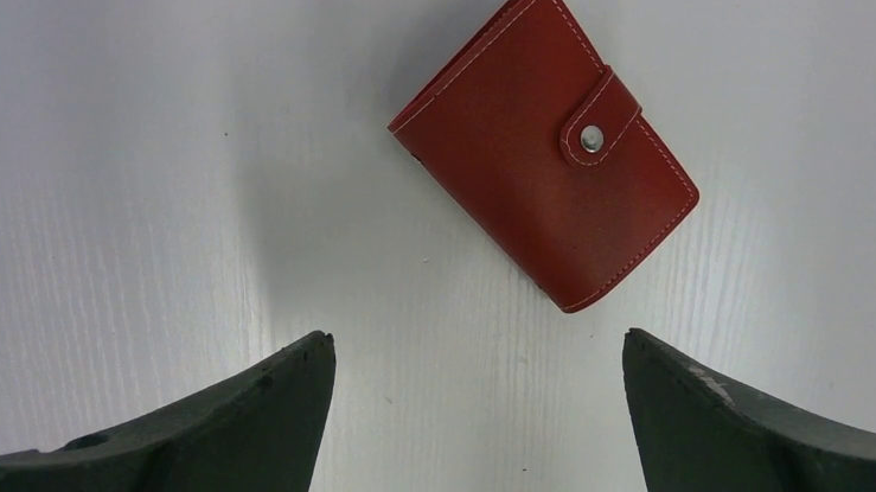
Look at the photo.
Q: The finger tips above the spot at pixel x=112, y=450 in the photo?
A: yes
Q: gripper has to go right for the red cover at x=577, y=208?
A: yes
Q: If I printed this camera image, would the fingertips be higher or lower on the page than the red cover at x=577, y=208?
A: lower
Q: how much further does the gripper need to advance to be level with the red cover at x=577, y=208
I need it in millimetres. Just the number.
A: 62
